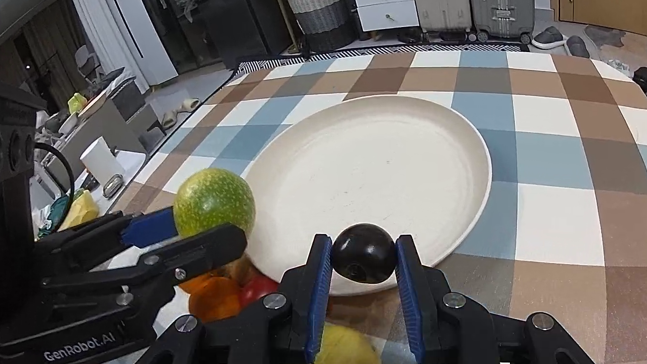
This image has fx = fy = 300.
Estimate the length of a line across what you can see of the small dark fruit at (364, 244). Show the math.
Real span ~ 2.5 cm
Edges: (364, 223), (364, 282)
Span in pixels = 282 - 223 = 59 px
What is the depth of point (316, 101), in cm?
40.3
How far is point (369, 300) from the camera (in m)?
0.187
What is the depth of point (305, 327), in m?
0.073
